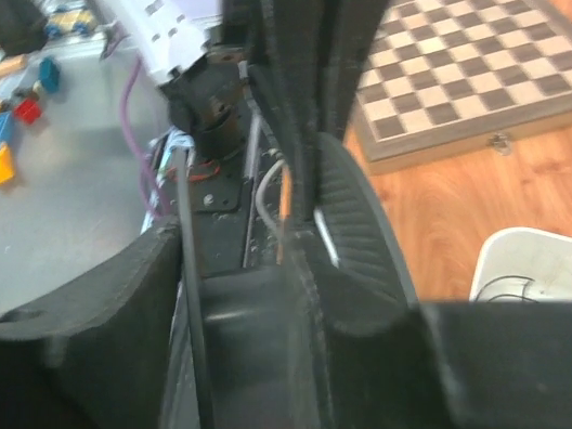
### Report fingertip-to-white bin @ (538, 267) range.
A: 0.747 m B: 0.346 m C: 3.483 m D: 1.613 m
B

